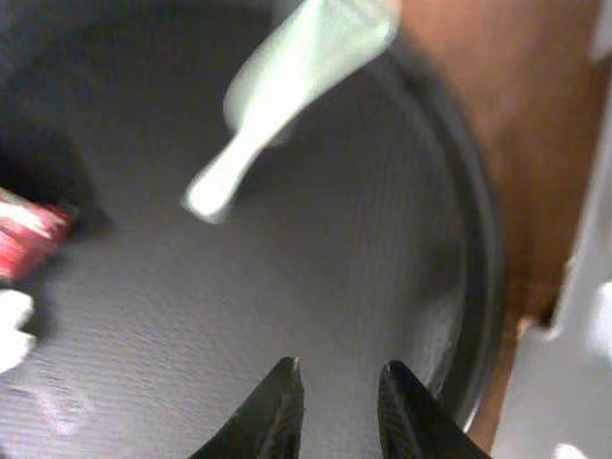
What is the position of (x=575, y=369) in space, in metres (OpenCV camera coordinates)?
(0.121, 0.062, 0.175)

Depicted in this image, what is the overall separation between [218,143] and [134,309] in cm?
11.4

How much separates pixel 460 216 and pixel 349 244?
0.07m

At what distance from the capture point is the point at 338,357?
0.794ft

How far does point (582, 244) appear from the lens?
185mm

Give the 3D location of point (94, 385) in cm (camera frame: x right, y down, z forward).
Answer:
(-12.9, 9.6, 26.5)

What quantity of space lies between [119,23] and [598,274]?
29.7cm

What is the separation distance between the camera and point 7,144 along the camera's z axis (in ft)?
0.90

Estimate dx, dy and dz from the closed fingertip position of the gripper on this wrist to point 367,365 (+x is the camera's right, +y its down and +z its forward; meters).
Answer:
(0.029, 0.045, 0.144)

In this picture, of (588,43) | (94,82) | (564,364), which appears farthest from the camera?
(94,82)

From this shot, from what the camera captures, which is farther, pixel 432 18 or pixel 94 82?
pixel 94 82

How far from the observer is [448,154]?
9.17 inches

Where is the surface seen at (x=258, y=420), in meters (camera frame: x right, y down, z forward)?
(-0.007, 0.030, 0.065)

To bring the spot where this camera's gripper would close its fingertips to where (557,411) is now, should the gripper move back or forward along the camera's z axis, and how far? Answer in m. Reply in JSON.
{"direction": "forward", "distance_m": 0.086}

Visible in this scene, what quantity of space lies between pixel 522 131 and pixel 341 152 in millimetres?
105

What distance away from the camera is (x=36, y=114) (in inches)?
10.75

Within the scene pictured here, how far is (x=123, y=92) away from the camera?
265mm

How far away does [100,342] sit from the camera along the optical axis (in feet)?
0.87

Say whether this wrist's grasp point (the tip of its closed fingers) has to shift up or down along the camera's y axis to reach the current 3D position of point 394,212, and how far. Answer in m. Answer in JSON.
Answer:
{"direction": "up", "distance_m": 0.045}

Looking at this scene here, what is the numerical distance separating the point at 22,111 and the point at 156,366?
182 millimetres

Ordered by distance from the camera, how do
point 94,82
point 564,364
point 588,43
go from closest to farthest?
point 564,364
point 588,43
point 94,82

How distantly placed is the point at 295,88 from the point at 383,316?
144 millimetres

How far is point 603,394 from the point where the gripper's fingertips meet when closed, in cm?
13.1

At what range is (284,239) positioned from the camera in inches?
9.75

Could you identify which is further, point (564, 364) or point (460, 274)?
point (460, 274)

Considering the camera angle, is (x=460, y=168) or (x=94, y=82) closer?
(x=460, y=168)

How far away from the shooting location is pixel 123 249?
264 mm
